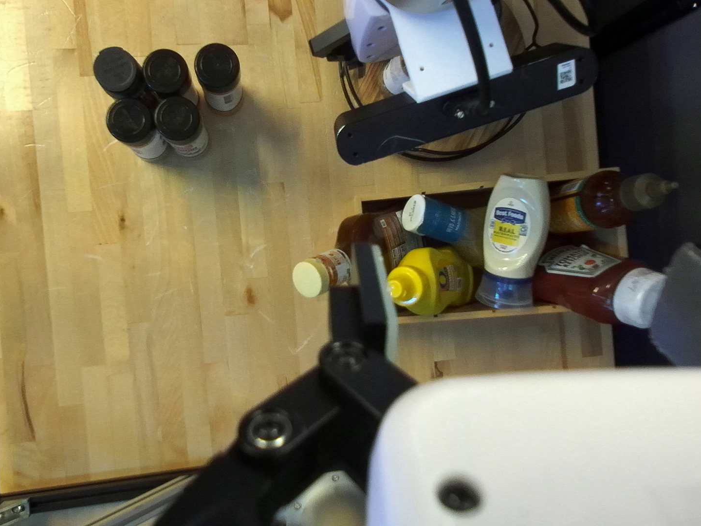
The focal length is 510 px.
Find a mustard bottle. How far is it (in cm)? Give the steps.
Pixel: (430, 282)
Opposite edges: (424, 248), (437, 314)
Size in the image = sqrt((437 - 424)^2 + (314 - 248)^2) = 67 px
True size: about 7.1 cm
Depth = focal length * true size / size in the image = 510 * 7.1 / 67 = 54.0 cm
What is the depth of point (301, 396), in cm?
11.1
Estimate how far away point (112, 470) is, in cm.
60.2
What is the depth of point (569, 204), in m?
0.51
